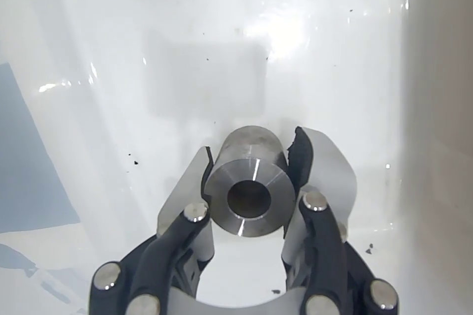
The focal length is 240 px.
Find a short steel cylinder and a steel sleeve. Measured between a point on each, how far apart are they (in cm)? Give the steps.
Short steel cylinder: at (252, 161), depth ≈ 9.3 cm
Steel sleeve: at (249, 195), depth ≈ 9.9 cm
Gap across the image ≈ 1.4 cm
Depth gap = 9.9 - 9.3 = 0.6 cm
Distance = √(gap across the image² + depth gap²) = √(1.4² + 0.6²) = 1.5 cm
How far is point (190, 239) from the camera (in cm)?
8.0
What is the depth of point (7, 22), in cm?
12.0
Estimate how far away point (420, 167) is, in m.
0.126
